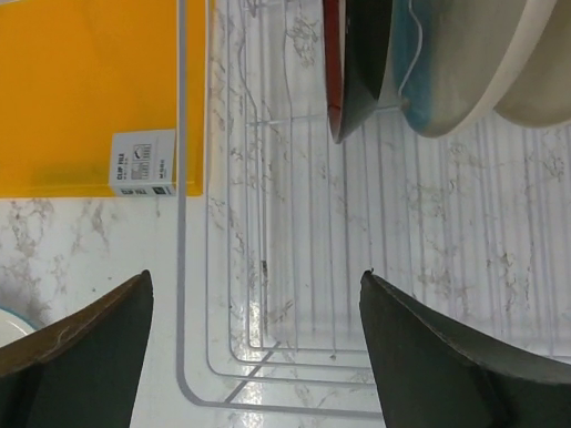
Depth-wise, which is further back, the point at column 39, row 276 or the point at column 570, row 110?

The point at column 39, row 276.

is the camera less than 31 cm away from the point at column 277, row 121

No.

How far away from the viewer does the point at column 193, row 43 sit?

About 43 cm.

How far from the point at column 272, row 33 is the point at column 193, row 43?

About 8 cm.

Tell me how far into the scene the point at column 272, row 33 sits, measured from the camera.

About 41 cm.

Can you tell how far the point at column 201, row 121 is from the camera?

About 41 cm.

